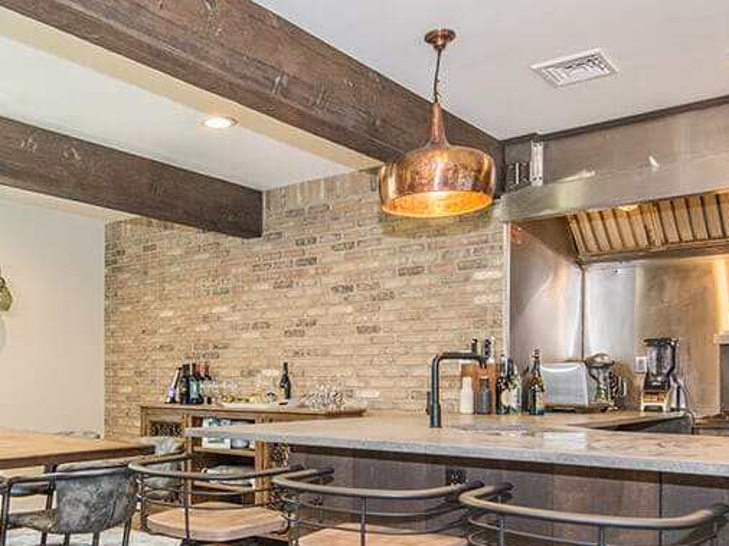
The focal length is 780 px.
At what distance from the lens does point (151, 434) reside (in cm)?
601

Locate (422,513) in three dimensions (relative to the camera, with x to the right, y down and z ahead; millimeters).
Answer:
(171, 718, 2263)

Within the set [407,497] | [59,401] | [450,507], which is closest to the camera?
[407,497]

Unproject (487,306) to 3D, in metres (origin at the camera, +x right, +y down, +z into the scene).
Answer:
(0.73, 0.22, 4.80)

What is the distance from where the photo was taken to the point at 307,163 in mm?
5333

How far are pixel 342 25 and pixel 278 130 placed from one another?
138 cm

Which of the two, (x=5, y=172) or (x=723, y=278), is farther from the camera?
(x=723, y=278)

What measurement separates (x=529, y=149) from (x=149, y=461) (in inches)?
113

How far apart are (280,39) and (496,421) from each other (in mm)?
1926

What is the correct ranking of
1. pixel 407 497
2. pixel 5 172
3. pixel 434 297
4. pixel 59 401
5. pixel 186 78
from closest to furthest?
pixel 407 497, pixel 186 78, pixel 5 172, pixel 434 297, pixel 59 401

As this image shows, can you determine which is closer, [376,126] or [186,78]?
[186,78]

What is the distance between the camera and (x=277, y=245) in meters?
5.87

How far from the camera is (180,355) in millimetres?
6371

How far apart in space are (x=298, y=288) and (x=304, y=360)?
532mm

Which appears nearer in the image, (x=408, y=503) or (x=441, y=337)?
(x=408, y=503)

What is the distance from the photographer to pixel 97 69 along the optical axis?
3.68m

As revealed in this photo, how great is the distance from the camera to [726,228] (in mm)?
5034

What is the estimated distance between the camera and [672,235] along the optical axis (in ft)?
16.9

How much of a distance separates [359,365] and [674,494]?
3241 millimetres

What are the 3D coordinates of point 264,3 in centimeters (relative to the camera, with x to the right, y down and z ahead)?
(-39, -100, 308)

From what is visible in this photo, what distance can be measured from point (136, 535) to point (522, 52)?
4004 mm

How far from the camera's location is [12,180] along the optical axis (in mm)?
4305

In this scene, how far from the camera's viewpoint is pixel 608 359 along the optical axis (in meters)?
5.11
